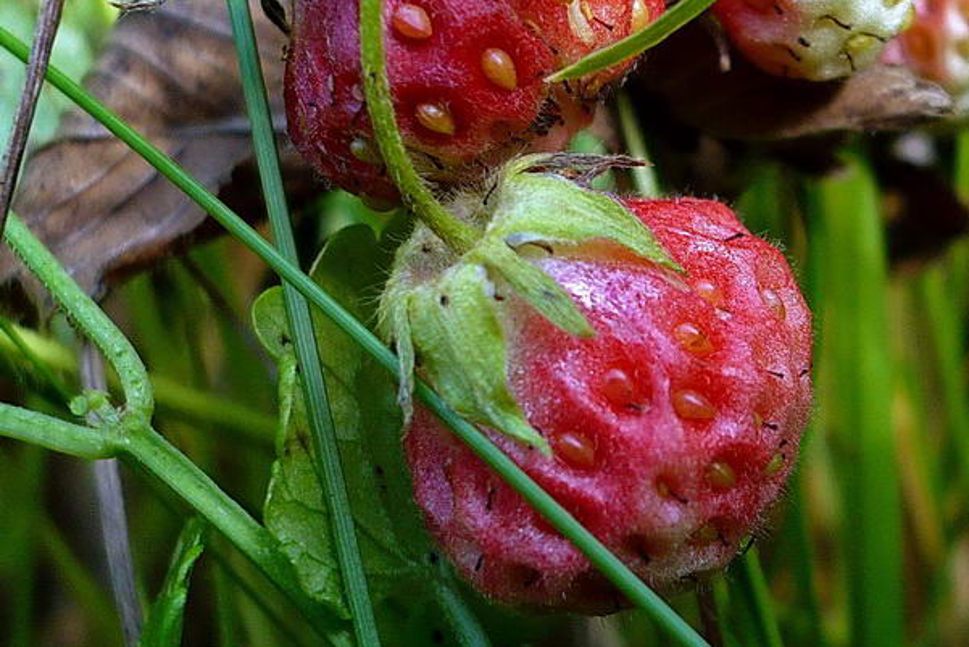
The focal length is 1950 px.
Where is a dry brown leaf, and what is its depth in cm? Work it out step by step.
Pixel: (779, 100)
Endpoints: (637, 78), (944, 113)
Span in pixels = sqrt((944 - 637)**2 + (113 - 78)**2) = 309 px
Actual span ~ 1.2 cm
Depth = focal length * actual span / span in pixels = 1950 * 1.2 / 309 = 7.6 cm
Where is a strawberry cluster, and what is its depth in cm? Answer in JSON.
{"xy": [569, 260], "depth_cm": 6.2}
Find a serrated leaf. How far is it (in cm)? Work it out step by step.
Pixel: (353, 436)
Endpoints: (331, 239), (344, 610)
Span in pixels = sqrt((344 - 331)**2 + (610 - 239)**2) = 371 px
Actual span ~ 1.3 cm
Depth = focal length * actual span / span in pixels = 1950 * 1.3 / 371 = 6.8 cm
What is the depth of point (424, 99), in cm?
6.4
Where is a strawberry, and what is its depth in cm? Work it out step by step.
Pixel: (613, 397)
Endpoints: (445, 552), (777, 252)
Span in pixels = sqrt((777 - 445)**2 + (552 - 252)**2) = 447 px
Actual span ~ 1.4 cm
Depth = focal length * actual span / span in pixels = 1950 * 1.4 / 447 = 6.1 cm
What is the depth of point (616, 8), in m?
0.07
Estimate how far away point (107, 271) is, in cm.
7.7
